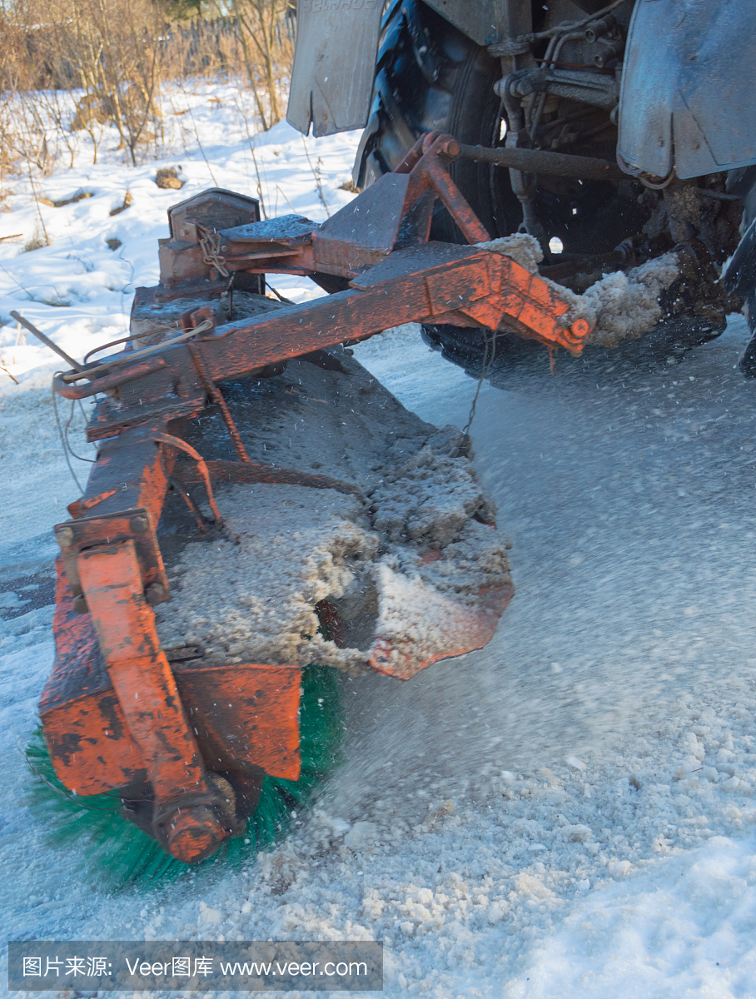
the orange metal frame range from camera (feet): 7.1
